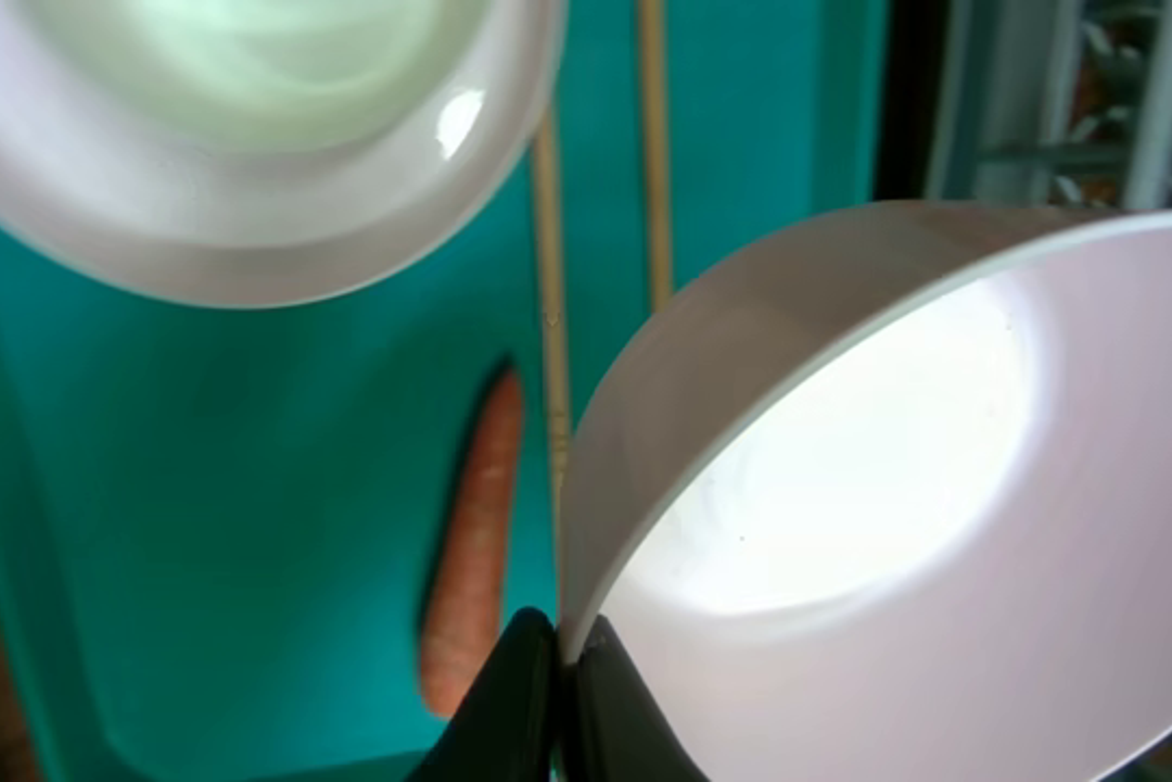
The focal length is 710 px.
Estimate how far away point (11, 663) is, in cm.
22.9
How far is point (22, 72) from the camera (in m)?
0.196
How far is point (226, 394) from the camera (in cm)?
23.4
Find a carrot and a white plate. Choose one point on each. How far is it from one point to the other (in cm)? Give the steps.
Carrot: at (465, 596), depth ≈ 24.8 cm
White plate: at (209, 229), depth ≈ 21.6 cm
Offset across the image ≈ 14.3 cm
Depth offset = 24.8 - 21.6 = 3.2 cm
Distance = √(offset across the image² + depth offset²) = √(14.3² + 3.2²) = 14.7 cm
